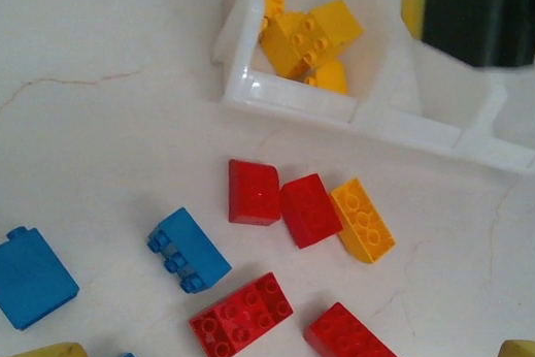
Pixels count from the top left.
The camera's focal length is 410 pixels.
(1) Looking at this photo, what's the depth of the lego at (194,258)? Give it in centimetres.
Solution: Approx. 23.5 cm.
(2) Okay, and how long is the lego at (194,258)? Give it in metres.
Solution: Approx. 0.046 m.
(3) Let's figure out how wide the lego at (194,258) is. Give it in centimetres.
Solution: Approx. 3.1 cm.
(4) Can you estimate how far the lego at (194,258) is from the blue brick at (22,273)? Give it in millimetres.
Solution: Approx. 85 mm.
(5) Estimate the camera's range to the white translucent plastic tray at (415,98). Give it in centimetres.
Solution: Approx. 42.6 cm.
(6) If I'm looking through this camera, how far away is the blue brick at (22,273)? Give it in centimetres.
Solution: Approx. 19.2 cm.
